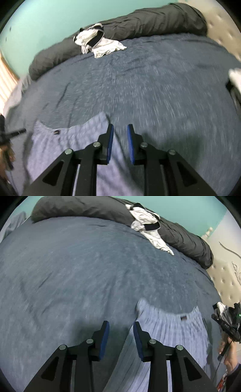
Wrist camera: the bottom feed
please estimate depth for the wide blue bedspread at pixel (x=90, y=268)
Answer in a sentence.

In camera coordinates, the wide blue bedspread at pixel (x=90, y=268) has a depth of 204 mm.

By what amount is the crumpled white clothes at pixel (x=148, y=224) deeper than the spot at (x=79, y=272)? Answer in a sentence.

Seen from the camera, the crumpled white clothes at pixel (x=148, y=224) lie further off than the spot at (x=79, y=272) by about 248 mm.

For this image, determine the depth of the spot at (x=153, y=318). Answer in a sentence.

The photo places the spot at (x=153, y=318) at a depth of 199 mm.

